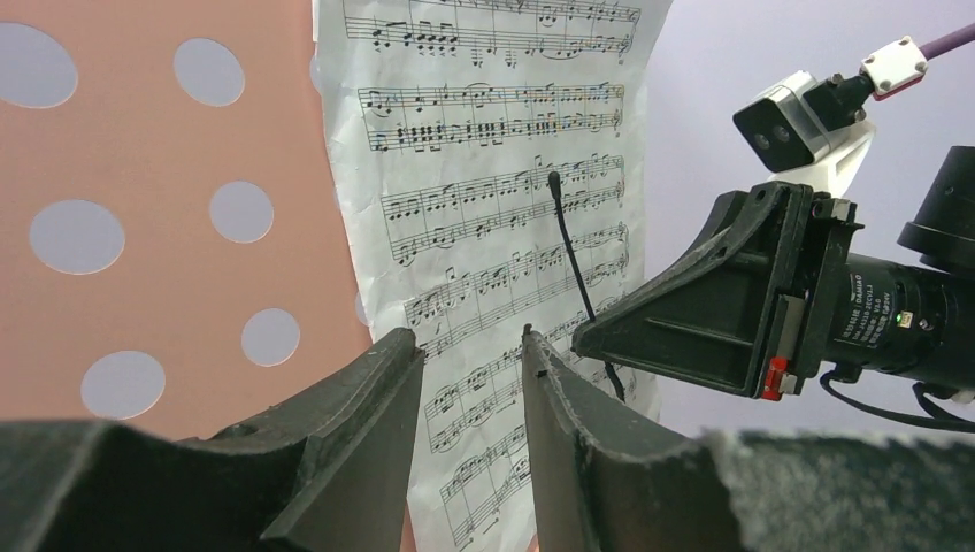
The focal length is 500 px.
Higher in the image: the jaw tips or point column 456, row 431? the jaw tips
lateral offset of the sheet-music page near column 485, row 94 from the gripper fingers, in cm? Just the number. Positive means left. -0.4
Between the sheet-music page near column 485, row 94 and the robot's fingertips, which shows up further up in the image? the sheet-music page near column 485, row 94
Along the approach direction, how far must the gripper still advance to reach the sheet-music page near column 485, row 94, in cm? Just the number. 13.1
